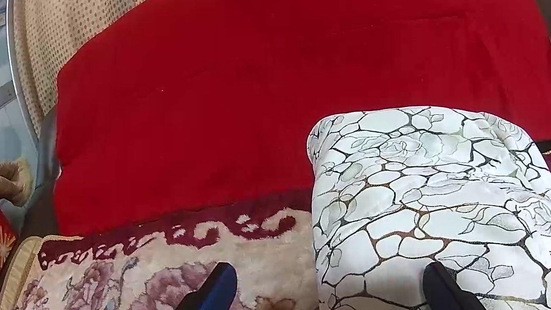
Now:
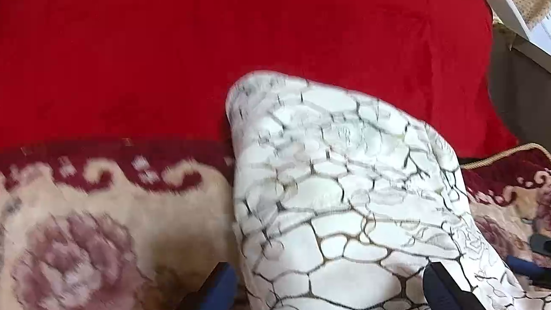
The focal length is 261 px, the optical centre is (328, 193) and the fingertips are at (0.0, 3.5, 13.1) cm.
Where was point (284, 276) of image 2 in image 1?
[344, 279]
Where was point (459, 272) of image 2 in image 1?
[523, 255]
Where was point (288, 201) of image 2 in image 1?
[349, 215]
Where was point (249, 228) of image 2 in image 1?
[320, 245]
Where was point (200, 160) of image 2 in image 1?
[293, 207]
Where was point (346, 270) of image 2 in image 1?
[399, 267]
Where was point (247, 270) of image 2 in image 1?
[318, 281]
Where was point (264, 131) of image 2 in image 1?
[330, 163]
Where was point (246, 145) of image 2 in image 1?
[317, 179]
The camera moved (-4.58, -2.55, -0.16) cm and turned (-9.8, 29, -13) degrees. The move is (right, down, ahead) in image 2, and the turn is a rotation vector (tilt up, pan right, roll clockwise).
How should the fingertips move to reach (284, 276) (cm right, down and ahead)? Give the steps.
Match in image 1: (344, 279)
Lens distortion: small
Without the rotation = (344, 279) rotated by (9.8, -29, 13) degrees = (189, 224)
Parallax in x = 189 - 284 = -95 px
Pixels from centre = 189 - 328 = -139 px
Depth = (focal length * move right - pixels from centre * move ahead) / parallax = (261 * (-4.58) - (-139) * (-0.16)) / (-95) = (-1195.38 - 22.24) / (-95) = -1217.62 / (-95) = 12.8 cm
Right of the camera = (x - centre x) * depth / focal length = (284 - 328) * 12.8 / 261 = -2.2 cm
Down from the camera = (y - centre y) * depth / focal length = (276 - 193) * 12.8 / 261 = 4.1 cm
Offset = (right, down, depth) - fingertips = (-2.2, 4.1, 12.8) - (0.0, 3.5, 13.1) = (-2.2, 0.6, -0.3) cm
Would the fingertips close on that exact spot? maybe
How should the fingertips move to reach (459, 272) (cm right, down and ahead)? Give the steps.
Match in image 1: (523, 255)
Lens distortion: too large to triangulate
Depth ≈ 13.5 cm
Right of the camera ≈ 7.7 cm
Down from the camera ≈ 4.6 cm
Offset = (right, down, depth) - fingertips = (7.7, 4.6, 13.5) - (0.0, 3.5, 13.1) = (7.7, 1.1, 0.4) cm
Would the fingertips close on that exact spot? no
